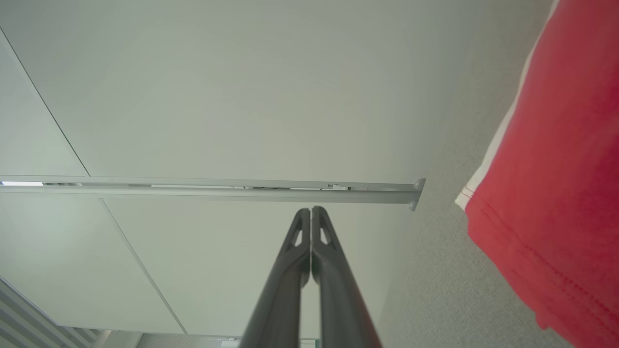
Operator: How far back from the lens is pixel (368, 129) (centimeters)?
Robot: I'd say 54.5 centimeters.
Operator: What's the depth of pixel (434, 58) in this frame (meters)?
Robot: 0.466 meters.
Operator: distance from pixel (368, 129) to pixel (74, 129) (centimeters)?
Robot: I get 70.1 centimeters.
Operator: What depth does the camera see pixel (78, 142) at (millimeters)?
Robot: About 572 millimeters from the camera.
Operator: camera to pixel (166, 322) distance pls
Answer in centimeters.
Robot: Approximately 110.4 centimeters.
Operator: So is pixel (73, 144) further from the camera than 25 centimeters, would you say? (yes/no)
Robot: Yes
